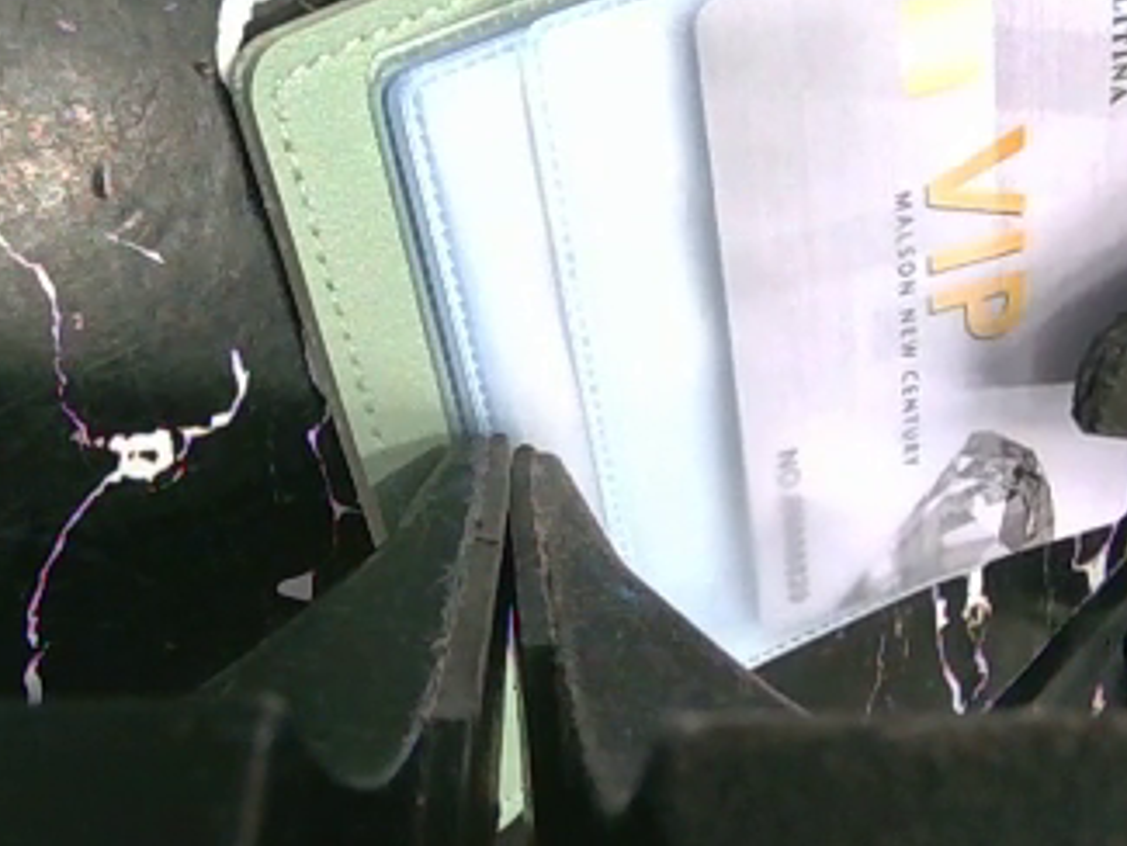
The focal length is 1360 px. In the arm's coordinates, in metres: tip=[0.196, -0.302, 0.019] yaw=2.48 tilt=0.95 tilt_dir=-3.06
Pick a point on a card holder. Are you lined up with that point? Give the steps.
Card holder: at (473, 140)
Going straight down, the gripper lands at: (460, 463)
Gap right in the image ≈ -0.006 m
Gap up in the image ≈ 0.038 m
Image right, in the arm's axes = (cos(yaw), sin(yaw)) = (cos(2.48), sin(2.48)) = (-0.789, 0.614)
Image up, in the arm's axes = (-sin(yaw), cos(yaw)) = (-0.614, -0.789)
Move = gap right * image right + gap up * image up = -0.006 * (-0.789, 0.614) + 0.038 * (-0.614, -0.789) = (-0.019, -0.034) m
Target = tip + move = (0.196, -0.302) + (-0.019, -0.034) = (0.177, -0.336) m
Distance to move = sqrt((-0.019)^2 + (-0.034)^2) = 0.039 m
Lined up (within 0.02 m)? 0.039 >= 0.02, so no
